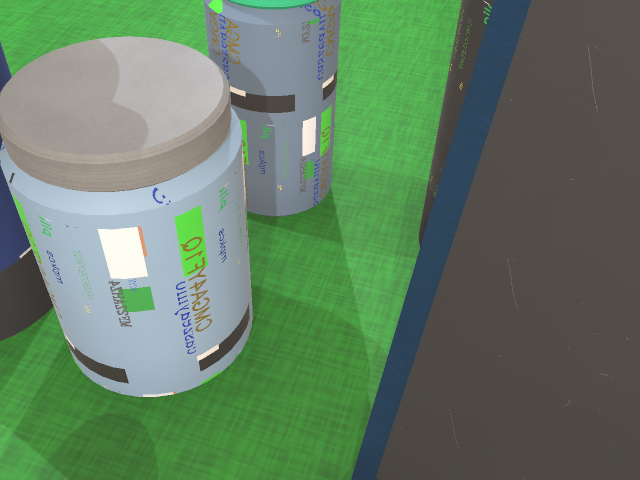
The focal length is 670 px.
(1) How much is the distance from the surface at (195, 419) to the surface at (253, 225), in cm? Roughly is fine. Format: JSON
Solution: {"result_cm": 12}
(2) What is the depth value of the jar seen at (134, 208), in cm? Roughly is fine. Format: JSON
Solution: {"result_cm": 22}
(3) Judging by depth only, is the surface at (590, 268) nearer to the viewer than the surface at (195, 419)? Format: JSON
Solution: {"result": true}
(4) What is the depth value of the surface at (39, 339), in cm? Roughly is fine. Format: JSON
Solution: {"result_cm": 32}
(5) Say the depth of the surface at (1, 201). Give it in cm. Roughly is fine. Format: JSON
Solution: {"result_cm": 28}
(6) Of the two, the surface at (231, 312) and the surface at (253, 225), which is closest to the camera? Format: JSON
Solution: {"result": "surface at (231, 312)"}
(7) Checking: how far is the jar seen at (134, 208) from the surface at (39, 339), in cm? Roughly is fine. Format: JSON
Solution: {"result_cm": 13}
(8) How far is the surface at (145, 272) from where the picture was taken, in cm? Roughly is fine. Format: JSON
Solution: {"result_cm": 24}
